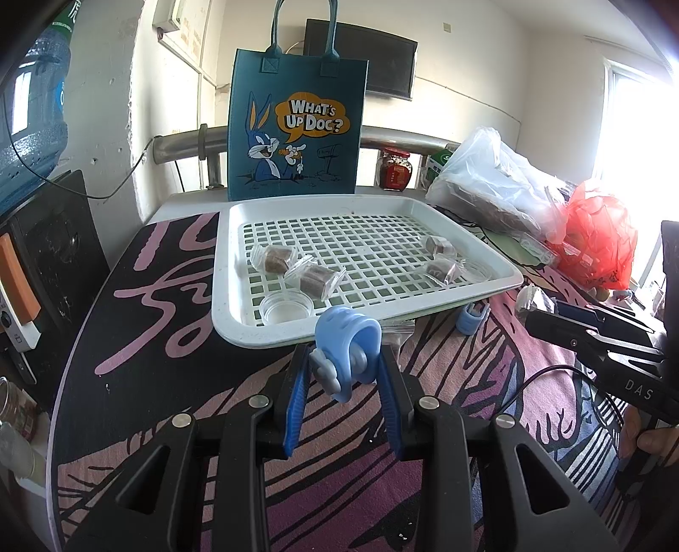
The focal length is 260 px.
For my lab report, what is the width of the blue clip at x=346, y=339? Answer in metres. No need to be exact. Probably around 0.03 metres.
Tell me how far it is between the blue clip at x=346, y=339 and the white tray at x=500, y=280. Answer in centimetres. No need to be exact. approx 21 centimetres
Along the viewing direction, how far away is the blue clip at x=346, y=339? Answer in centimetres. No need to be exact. Depth: 10 centimetres.
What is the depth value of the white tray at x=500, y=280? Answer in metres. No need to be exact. It's roughly 0.23 metres from the lens.
